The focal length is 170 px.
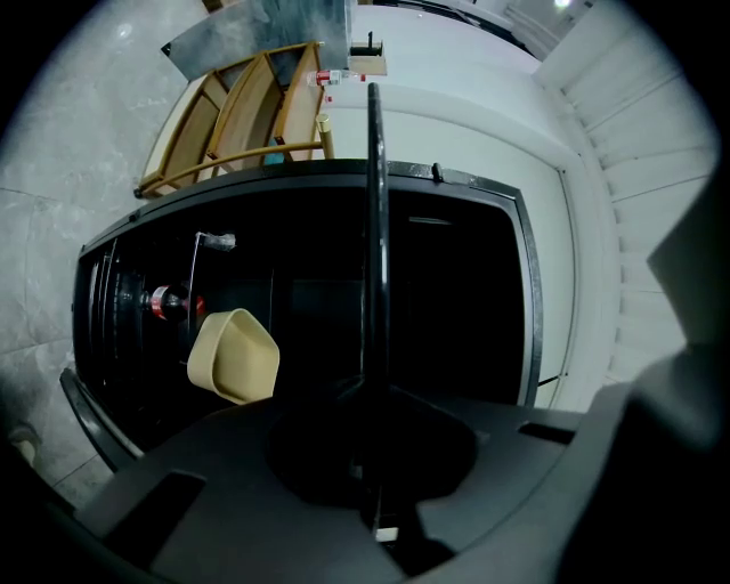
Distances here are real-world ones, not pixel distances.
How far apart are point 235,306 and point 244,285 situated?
6.3 centimetres

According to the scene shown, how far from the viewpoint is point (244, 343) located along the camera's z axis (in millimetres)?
243

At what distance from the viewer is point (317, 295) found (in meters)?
0.440

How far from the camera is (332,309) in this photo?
441mm

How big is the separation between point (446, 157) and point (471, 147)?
0.759 feet

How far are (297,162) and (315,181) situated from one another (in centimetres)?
3.2

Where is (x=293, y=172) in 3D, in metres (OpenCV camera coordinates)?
(-0.065, -0.111, 0.133)

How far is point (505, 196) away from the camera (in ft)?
0.460

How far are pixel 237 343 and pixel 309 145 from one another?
477mm

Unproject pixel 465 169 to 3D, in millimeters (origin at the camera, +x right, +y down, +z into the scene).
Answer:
(584, -711, 776)

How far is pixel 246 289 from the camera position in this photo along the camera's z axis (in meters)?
0.404

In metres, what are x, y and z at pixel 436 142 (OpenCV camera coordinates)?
(0.414, -0.870, 0.757)

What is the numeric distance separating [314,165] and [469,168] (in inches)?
43.36

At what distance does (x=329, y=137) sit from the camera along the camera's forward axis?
320 millimetres

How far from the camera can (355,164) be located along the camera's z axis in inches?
5.31

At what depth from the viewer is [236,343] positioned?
231 mm

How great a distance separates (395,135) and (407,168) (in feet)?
3.238

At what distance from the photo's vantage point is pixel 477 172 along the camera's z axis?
2.556 ft
